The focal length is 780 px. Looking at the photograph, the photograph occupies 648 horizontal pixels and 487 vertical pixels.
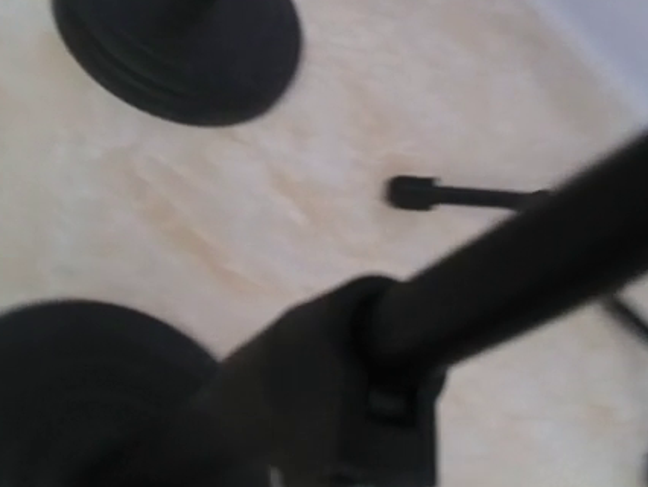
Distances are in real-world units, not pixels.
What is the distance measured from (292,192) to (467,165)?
0.353 ft

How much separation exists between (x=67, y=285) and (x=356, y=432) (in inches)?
6.86

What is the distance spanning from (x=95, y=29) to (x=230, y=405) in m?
0.20

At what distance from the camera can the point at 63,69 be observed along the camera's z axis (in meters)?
0.28

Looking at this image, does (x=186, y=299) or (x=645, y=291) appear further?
(x=645, y=291)

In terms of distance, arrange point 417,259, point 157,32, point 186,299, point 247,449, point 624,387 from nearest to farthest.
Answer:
point 247,449, point 186,299, point 157,32, point 417,259, point 624,387

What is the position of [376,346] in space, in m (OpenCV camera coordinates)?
(0.006, 0.012, 0.089)

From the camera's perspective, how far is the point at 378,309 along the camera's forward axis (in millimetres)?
91

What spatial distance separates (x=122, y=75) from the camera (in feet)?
0.91

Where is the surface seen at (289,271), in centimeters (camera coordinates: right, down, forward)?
(-1.3, 1.0, 28.8)

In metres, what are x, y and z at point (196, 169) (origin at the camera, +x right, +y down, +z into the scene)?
(-0.047, -0.027, 0.287)

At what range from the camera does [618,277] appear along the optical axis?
0.214 ft

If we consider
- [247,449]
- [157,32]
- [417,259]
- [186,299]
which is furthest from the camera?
[417,259]

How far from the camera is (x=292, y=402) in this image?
0.312 feet

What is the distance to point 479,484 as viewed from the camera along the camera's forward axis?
28.8 cm

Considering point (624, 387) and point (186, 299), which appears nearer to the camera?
point (186, 299)

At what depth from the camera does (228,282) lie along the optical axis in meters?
0.27

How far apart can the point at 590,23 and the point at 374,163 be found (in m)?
0.27

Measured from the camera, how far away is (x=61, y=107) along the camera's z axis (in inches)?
10.56

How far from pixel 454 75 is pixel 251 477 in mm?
254

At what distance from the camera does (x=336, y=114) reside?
1.118 feet

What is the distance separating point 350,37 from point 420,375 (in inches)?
12.12

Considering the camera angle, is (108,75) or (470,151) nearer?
(108,75)
